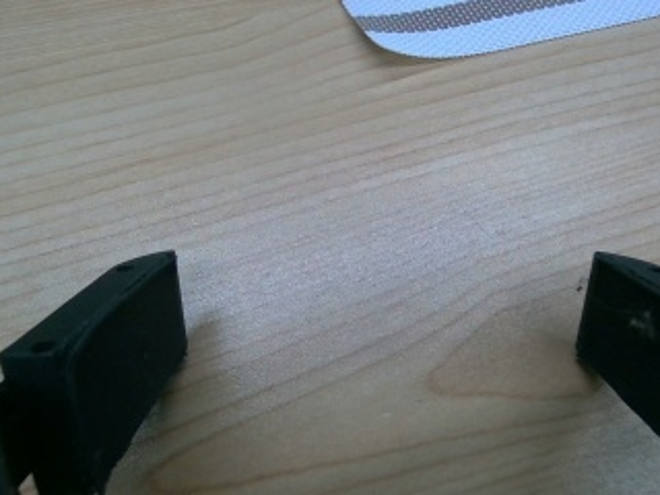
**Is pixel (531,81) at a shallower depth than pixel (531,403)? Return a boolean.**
false

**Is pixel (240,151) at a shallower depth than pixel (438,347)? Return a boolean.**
false

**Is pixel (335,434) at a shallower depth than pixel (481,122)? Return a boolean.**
true

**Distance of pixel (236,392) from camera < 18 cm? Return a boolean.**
true

